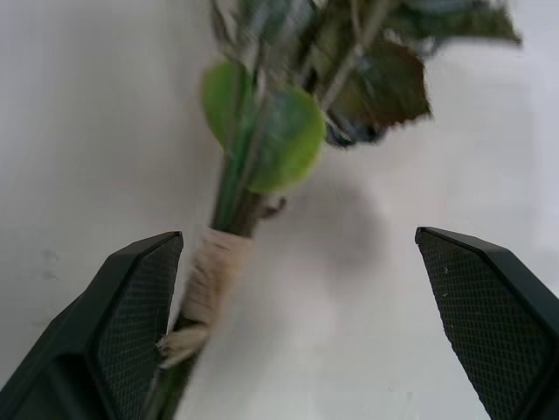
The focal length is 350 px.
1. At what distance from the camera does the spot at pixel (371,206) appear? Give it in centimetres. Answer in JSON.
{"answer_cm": 11.8}
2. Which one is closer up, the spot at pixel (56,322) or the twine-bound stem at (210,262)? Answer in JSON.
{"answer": "spot at pixel (56,322)"}
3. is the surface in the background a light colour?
yes, it's whitish grey
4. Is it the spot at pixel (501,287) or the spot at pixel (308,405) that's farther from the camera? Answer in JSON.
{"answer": "spot at pixel (308,405)"}
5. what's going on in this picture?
a bunch of leafy stems with a tan wrap around it lies on a pale surface, with the black fingers of an open gripper on either side.
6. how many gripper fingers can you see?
two
